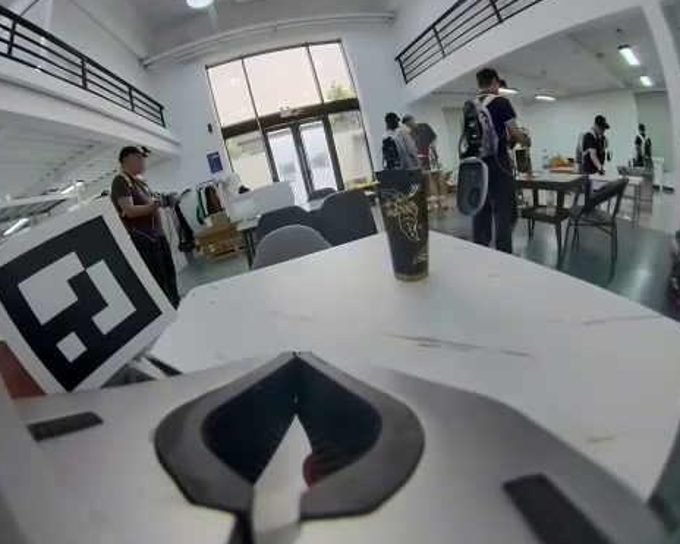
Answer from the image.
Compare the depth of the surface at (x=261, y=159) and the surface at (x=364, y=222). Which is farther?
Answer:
the surface at (x=261, y=159)
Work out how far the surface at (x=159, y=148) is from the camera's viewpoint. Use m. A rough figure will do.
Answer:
around 2.9m
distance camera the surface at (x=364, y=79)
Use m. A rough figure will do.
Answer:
around 4.3m
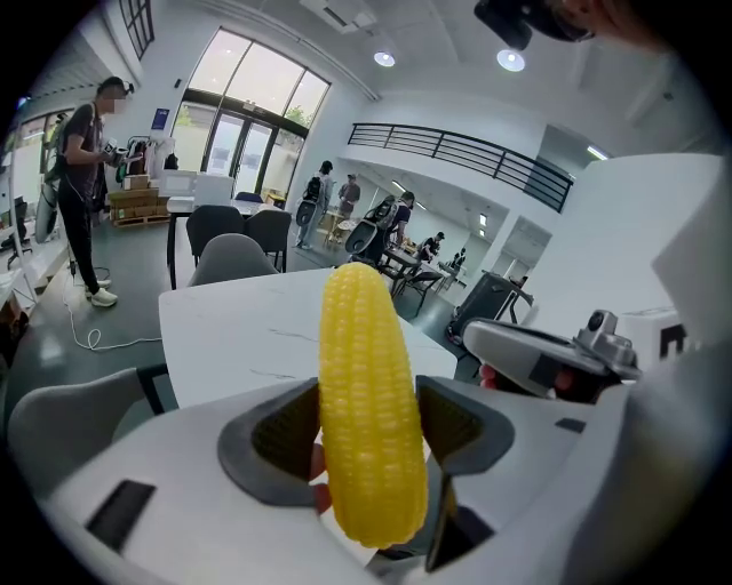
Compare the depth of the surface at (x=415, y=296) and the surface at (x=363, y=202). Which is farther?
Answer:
the surface at (x=363, y=202)
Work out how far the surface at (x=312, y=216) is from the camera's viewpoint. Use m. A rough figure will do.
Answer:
around 2.6m
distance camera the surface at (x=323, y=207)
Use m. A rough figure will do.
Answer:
around 2.7m
